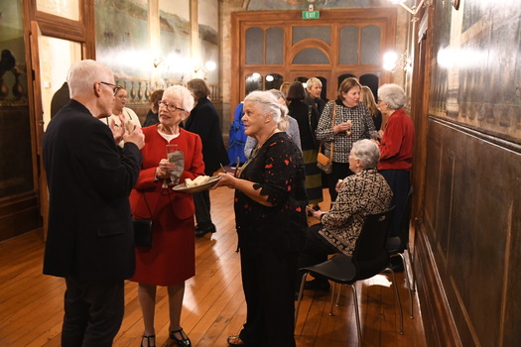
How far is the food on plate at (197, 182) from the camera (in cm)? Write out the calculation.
Edge pixels: (185, 184), (210, 177)
Actual size ~ 15.8 cm
Size in pixels = sqrt((210 - 185)**2 + (184 - 177)**2) = 26 px
Focal length ~ 510 px
Distance from the camera = focal length * actual size / size in pixels = 510 * 15.8 / 26 = 309.9 cm
